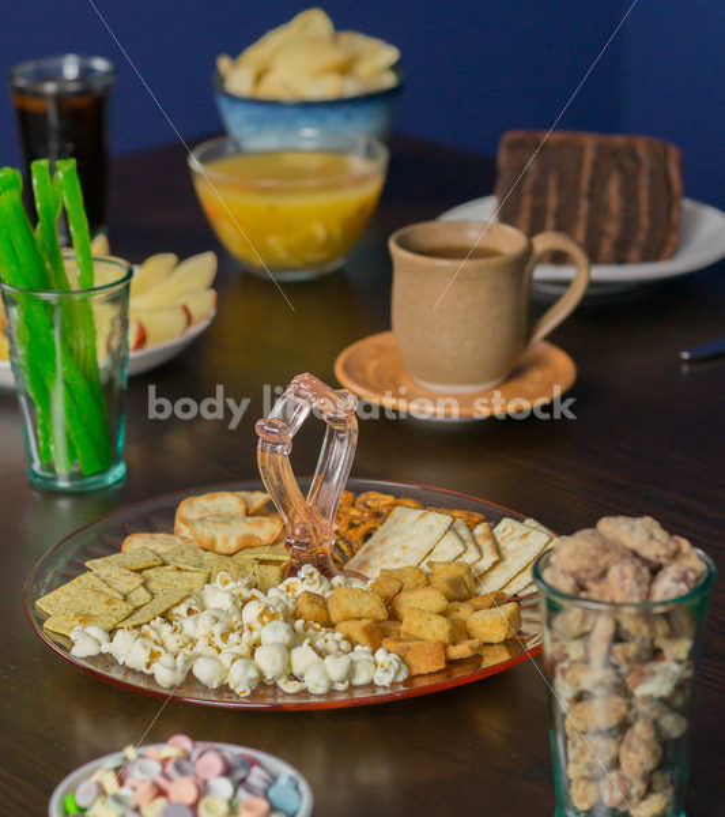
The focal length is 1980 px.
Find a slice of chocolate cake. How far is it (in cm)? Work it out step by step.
Position in the image: (593, 191)
Edge pixels: (498, 168), (679, 213)
Apparent size = sqrt((679 - 498)^2 + (213 - 168)^2) = 187 px
True size: about 13.5 cm
Depth = focal length * true size / apparent size = 1980 * 13.5 / 187 = 142.9 cm
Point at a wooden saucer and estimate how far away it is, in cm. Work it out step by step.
Position in the image: (425, 403)
Edge pixels: (335, 373), (569, 387)
Apparent size = sqrt((569 - 335)^2 + (387 - 373)^2) = 234 px
True size: about 15.0 cm
Depth = focal length * true size / apparent size = 1980 * 15.0 / 234 = 126.9 cm
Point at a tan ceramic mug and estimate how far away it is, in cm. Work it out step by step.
Position in the image: (472, 300)
Edge pixels: (397, 346), (571, 238)
Apparent size = sqrt((571 - 397)^2 + (346 - 238)^2) = 205 px
True size: about 12.9 cm
Depth = focal length * true size / apparent size = 1980 * 12.9 / 205 = 124.6 cm
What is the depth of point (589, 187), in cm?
143.1
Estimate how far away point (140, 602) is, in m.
0.989
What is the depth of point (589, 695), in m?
0.841
